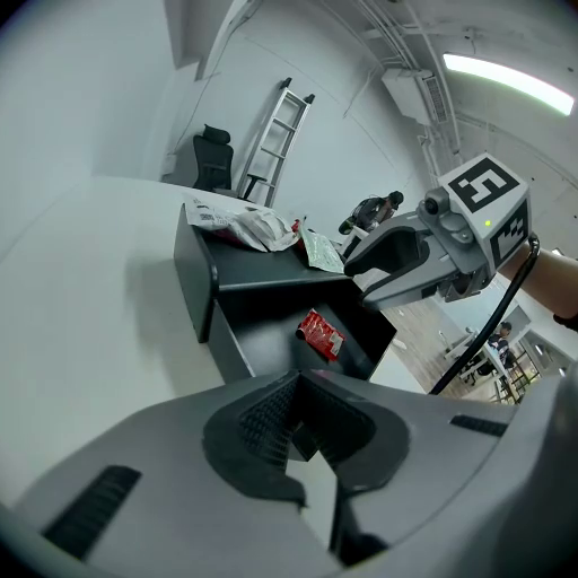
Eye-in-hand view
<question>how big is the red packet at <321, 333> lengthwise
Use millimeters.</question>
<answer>65 mm</answer>
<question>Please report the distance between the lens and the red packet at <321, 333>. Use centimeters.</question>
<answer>22.9 cm</answer>
